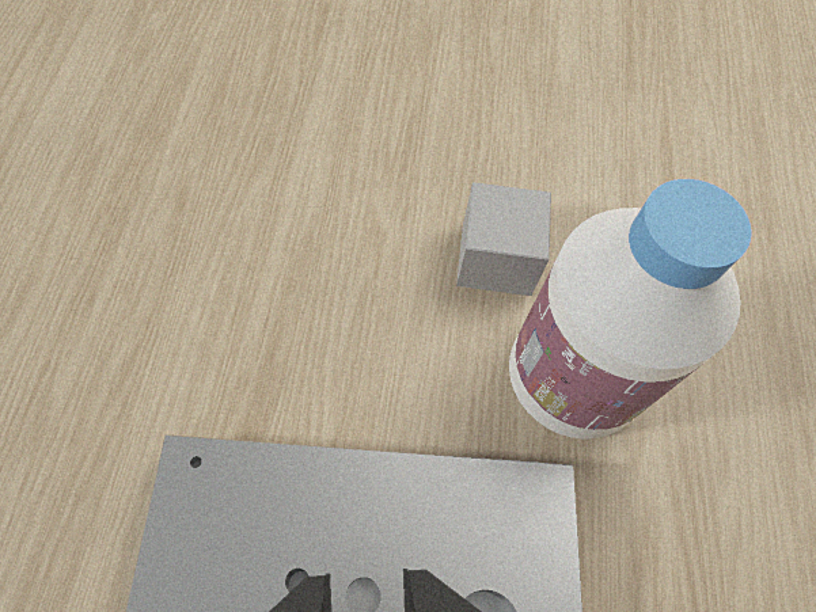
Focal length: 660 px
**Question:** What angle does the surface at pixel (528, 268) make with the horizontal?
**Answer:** 90°

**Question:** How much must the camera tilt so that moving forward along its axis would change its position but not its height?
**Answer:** 64°

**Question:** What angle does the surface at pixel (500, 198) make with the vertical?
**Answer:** 90°

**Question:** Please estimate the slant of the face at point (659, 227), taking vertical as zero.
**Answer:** 90°

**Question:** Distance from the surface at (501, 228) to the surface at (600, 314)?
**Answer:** 4 inches

